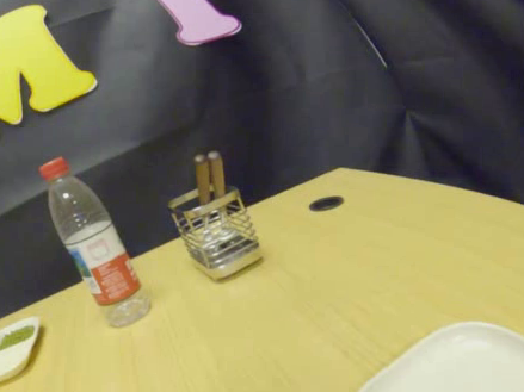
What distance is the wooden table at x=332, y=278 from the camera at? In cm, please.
Roughly 40.6 cm.
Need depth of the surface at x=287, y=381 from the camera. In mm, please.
Close to 264 mm.
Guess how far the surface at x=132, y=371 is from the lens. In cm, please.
I'd say 32.0 cm.
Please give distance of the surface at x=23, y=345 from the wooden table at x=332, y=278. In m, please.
Best guess: 0.406 m.
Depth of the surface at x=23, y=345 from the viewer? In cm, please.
39.3 cm, roughly.
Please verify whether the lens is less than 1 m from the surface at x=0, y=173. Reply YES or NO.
YES
